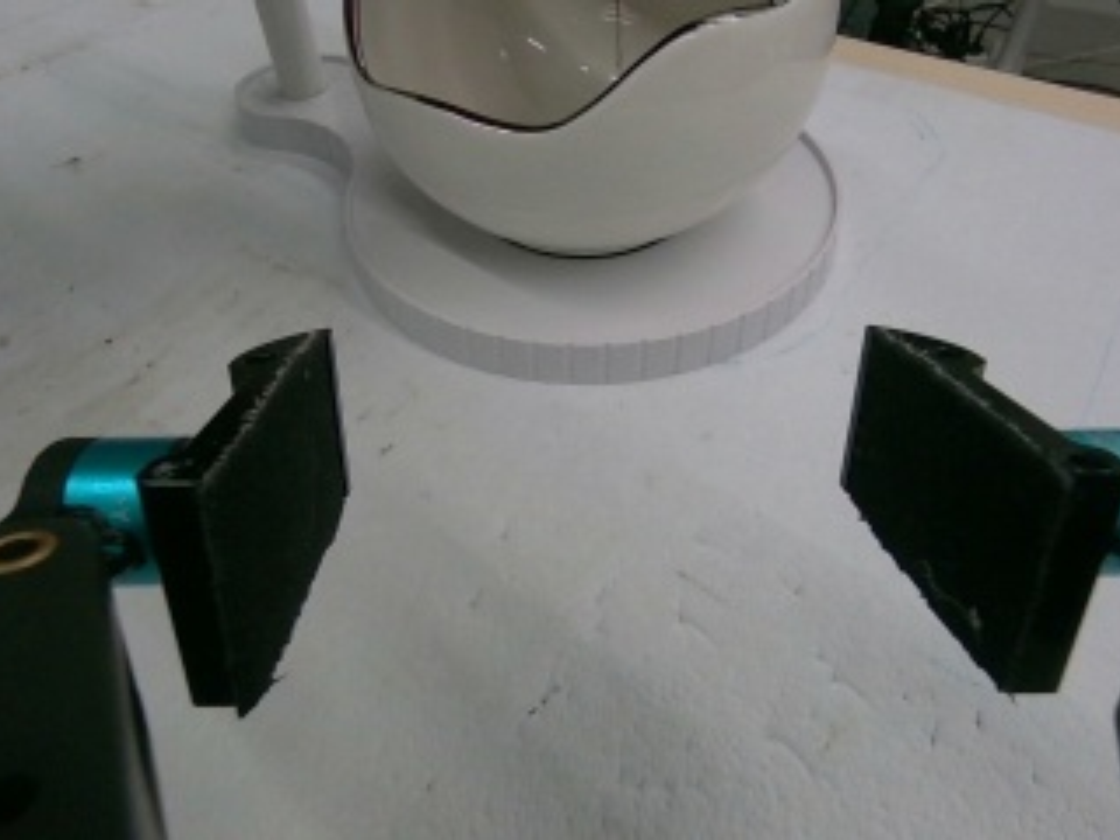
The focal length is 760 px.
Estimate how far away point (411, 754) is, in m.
0.150
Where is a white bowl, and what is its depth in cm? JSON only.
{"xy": [582, 117], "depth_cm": 16.9}
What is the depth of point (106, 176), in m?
0.307
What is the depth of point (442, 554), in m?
0.180
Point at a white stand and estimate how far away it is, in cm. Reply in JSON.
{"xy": [652, 313], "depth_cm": 21.4}
